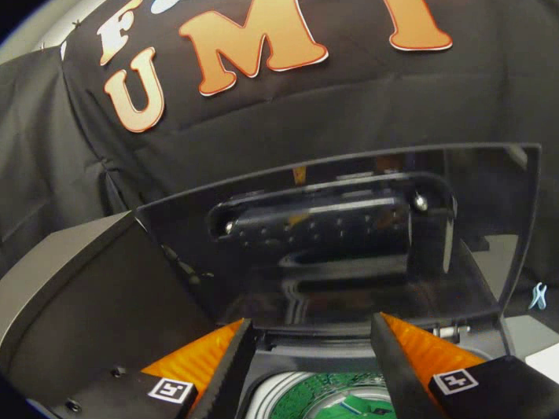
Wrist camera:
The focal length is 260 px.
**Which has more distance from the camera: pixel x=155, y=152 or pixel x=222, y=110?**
Pixel x=155, y=152.

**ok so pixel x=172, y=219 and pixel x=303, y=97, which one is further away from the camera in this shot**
Pixel x=303, y=97.

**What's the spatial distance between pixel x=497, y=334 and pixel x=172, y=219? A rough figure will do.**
40 cm.

